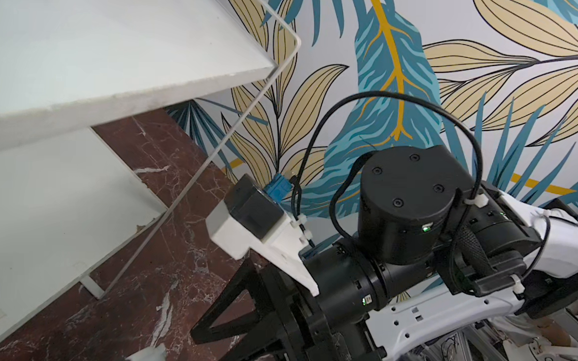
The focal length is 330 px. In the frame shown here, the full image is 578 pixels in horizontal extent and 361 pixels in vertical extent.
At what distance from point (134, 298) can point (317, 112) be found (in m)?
0.475

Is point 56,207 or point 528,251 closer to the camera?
point 56,207

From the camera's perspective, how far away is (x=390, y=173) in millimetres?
229

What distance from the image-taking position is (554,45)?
57.4 cm

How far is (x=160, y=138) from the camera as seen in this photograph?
26.30 inches

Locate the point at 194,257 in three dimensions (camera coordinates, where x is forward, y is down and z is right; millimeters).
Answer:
(532, 118, -157)

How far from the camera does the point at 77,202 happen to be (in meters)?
0.259

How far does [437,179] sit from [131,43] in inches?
7.57

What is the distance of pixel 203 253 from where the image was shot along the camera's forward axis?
0.549 meters

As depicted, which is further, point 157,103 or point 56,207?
point 56,207

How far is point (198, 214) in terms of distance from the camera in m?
0.601

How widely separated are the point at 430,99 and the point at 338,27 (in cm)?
21.5

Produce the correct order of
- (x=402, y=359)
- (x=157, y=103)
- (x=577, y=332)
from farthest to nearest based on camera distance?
(x=577, y=332), (x=157, y=103), (x=402, y=359)

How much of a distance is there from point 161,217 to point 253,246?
0.138 metres

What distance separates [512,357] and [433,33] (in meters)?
1.091

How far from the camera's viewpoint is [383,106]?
0.666 metres

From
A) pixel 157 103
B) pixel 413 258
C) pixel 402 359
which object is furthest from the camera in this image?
pixel 413 258

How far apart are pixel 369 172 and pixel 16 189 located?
10.06 inches

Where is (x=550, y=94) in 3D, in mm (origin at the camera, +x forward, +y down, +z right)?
(599, -136, 441)

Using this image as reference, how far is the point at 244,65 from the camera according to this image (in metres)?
0.200

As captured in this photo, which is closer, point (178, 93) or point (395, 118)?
point (178, 93)

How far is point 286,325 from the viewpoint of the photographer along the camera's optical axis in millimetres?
221

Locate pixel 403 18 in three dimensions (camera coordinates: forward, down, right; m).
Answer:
(0.611, -0.270, 0.202)
